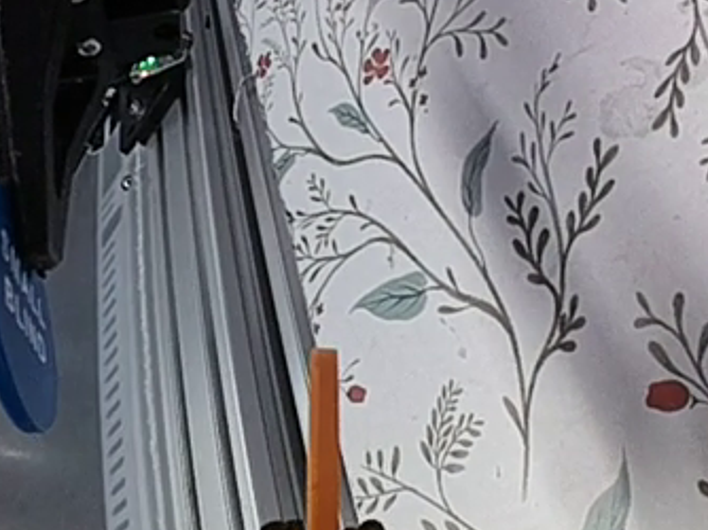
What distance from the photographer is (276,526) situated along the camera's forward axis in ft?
0.303

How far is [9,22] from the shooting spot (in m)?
0.129

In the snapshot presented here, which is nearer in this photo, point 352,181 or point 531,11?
point 531,11

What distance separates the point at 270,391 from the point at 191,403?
51 mm

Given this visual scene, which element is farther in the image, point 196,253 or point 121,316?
point 121,316

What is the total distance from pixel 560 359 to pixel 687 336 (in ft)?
0.112

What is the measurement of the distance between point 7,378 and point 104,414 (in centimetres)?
26.8

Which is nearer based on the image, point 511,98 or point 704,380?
point 704,380

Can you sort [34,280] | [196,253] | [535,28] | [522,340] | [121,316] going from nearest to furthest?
1. [34,280]
2. [522,340]
3. [535,28]
4. [196,253]
5. [121,316]

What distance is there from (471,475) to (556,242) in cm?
6.4

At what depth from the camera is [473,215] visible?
0.206 m

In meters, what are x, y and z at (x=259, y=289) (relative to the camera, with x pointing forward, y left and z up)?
(0.289, 0.038, -0.010)

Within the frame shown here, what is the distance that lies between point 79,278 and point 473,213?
33.5 centimetres

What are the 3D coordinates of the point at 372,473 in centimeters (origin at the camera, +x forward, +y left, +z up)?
(21.0, -0.6, -6.2)

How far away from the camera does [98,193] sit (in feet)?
1.559

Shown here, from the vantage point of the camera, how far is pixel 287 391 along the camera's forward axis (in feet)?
0.868

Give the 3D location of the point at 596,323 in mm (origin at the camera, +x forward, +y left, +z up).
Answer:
(166, -58, -15)

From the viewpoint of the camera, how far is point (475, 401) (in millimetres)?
188

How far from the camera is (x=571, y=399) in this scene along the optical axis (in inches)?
6.53

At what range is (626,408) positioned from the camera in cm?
15.4

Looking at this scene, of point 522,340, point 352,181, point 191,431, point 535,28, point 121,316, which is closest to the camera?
point 522,340

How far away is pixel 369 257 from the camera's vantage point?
23.8cm
